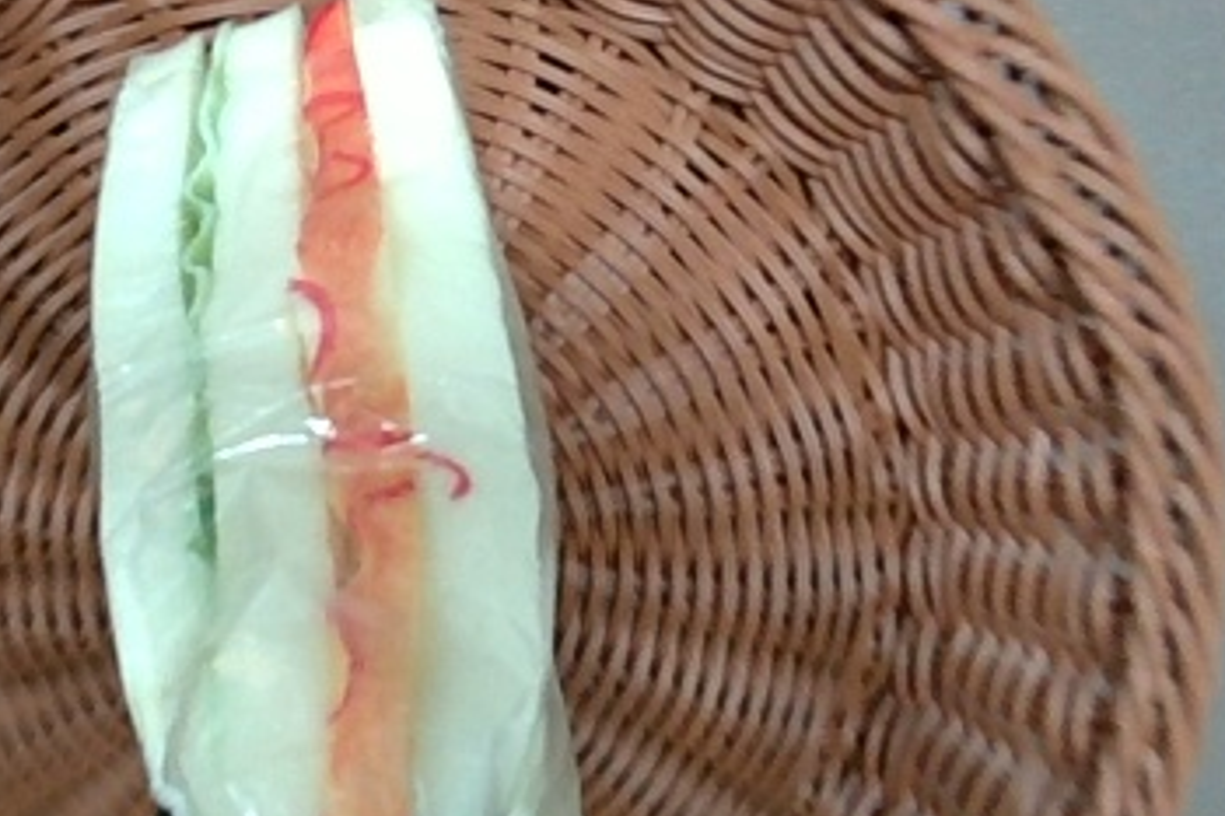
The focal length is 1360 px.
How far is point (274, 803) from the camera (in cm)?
13.8
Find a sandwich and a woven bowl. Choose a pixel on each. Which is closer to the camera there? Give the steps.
Sandwich: at (316, 576), depth ~ 15.2 cm
Woven bowl: at (859, 400), depth ~ 25.6 cm
Comparison: 15.2 < 25.6
Closer to the camera: sandwich
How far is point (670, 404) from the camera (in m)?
0.253
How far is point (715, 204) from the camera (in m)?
0.248
